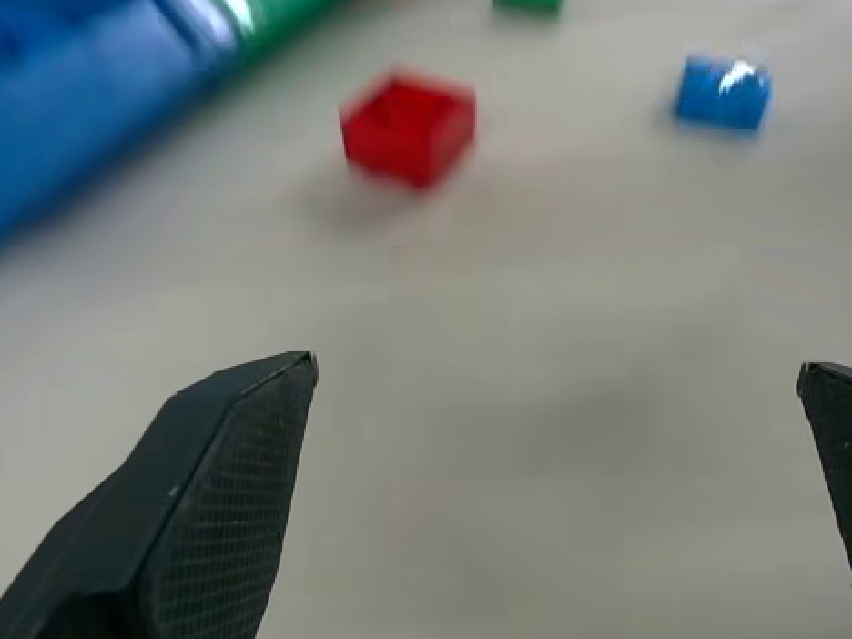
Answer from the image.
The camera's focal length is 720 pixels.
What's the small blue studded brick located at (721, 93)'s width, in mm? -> 31 mm.
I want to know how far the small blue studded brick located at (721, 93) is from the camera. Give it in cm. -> 24.7 cm.
